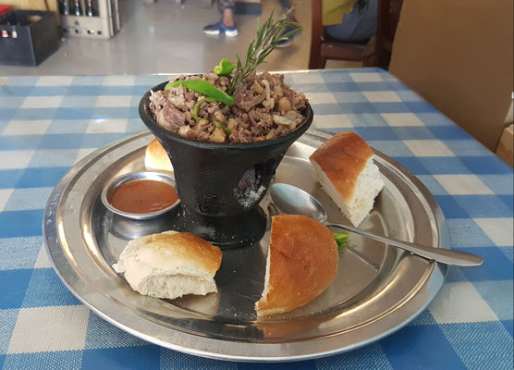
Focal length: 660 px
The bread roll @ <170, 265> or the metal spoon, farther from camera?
The metal spoon.

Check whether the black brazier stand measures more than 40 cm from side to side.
No.

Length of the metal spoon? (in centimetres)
22.2 cm.

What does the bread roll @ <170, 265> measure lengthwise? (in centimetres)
8.7 cm.

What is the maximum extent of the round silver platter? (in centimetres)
33.4 cm.

